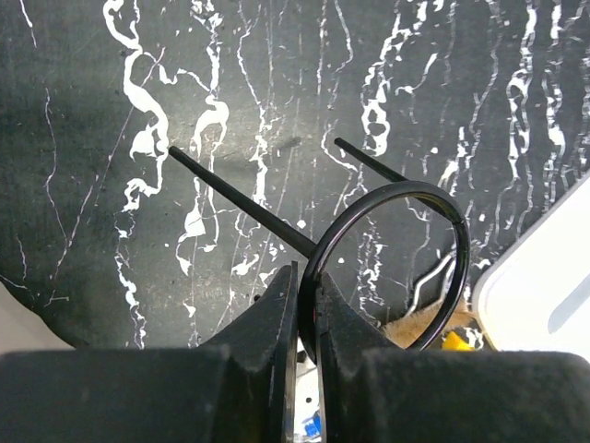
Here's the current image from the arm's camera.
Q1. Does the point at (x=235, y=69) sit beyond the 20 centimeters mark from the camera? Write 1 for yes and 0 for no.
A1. 1

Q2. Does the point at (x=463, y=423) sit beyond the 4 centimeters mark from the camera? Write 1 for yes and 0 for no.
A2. 0

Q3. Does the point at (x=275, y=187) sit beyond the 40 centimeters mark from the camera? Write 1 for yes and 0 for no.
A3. 0

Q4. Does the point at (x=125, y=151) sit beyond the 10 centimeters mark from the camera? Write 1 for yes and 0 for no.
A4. 1

